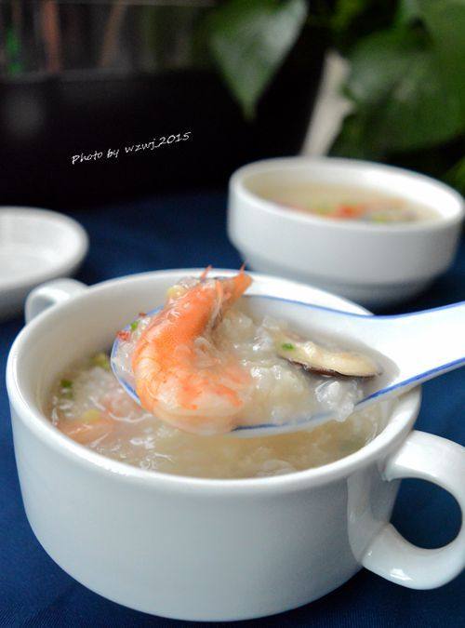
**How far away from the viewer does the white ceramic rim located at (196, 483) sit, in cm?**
24.5 cm

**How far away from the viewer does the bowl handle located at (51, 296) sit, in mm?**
338 mm

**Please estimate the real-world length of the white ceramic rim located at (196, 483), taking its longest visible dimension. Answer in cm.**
8.9 cm

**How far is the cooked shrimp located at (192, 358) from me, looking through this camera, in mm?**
286 mm

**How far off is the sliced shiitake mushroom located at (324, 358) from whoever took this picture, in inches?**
11.9 in

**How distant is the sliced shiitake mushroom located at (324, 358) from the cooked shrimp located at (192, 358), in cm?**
3.9 cm

